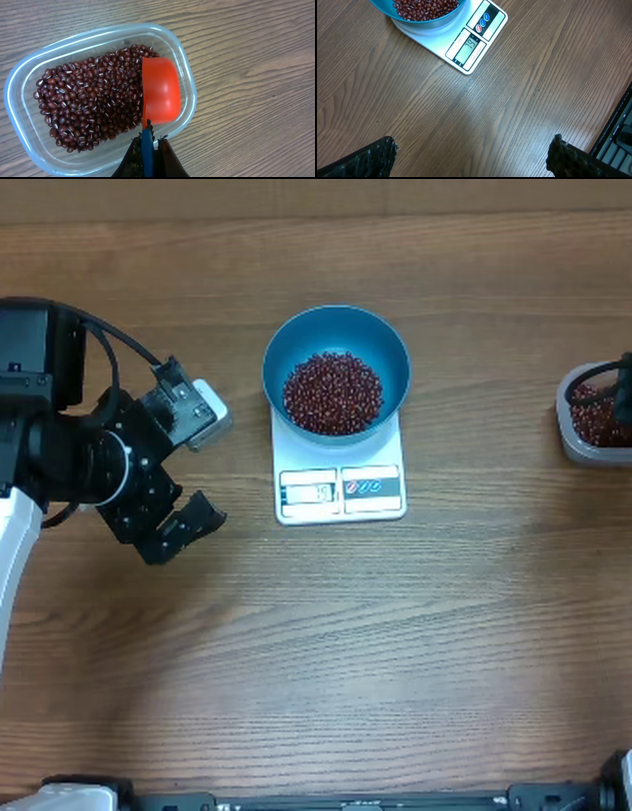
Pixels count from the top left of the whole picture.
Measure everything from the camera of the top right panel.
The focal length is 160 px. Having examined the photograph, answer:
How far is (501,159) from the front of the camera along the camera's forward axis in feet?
1.065

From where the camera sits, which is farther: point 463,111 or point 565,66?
point 565,66

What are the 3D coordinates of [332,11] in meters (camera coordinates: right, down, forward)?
(-0.277, -0.150, 0.313)

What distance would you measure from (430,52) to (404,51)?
0.173 ft

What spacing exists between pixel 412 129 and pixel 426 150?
51mm

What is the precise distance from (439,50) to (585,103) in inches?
12.97

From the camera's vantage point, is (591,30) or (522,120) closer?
(522,120)

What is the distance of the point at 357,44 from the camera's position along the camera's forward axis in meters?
0.313

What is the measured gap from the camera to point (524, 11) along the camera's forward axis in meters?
0.350

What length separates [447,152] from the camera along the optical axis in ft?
1.035

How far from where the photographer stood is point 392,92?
313mm

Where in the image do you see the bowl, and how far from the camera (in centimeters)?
[429,24], 24.1 centimeters

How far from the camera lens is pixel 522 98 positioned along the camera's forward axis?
0.337 m

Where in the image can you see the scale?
(474, 41)

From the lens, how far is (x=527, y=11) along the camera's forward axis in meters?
0.350

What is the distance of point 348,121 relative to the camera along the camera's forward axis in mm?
302

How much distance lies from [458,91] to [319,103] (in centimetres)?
26.0

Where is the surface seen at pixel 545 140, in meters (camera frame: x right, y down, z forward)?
(0.148, 0.109, 0.337)

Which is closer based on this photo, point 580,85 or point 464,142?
point 464,142
